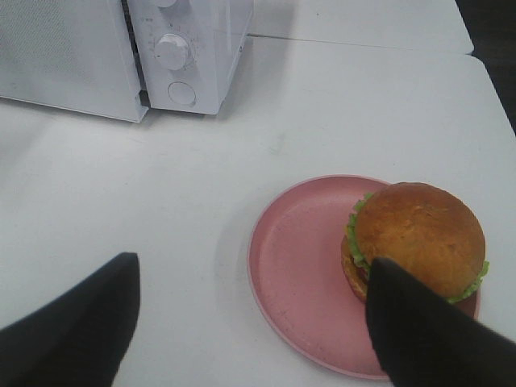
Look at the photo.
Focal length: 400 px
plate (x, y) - column 306, row 275
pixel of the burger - column 419, row 237
